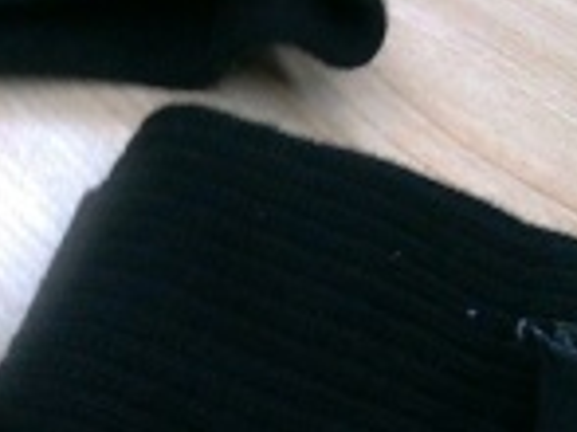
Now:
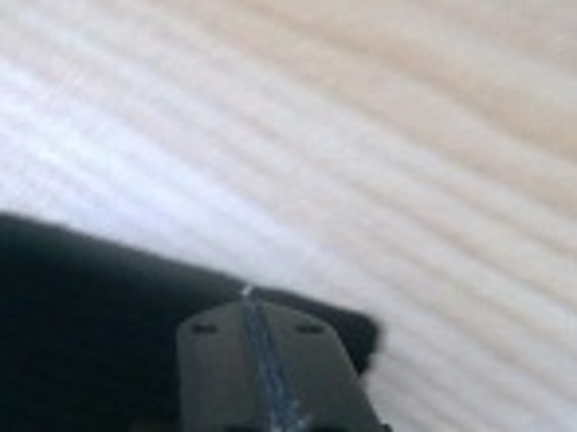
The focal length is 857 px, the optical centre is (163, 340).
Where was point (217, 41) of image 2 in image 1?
out of view
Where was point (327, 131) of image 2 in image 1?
out of view
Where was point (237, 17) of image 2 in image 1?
out of view
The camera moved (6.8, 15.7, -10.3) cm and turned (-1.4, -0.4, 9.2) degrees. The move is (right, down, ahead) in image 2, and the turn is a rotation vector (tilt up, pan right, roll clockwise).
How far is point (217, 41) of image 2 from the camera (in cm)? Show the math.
Same point in image 1: out of view, so can't triangulate
Depth by eye ≈ 17.4 cm
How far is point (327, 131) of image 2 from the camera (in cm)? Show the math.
Same point in image 1: out of view, so can't triangulate
Depth by eye ≈ 16.3 cm
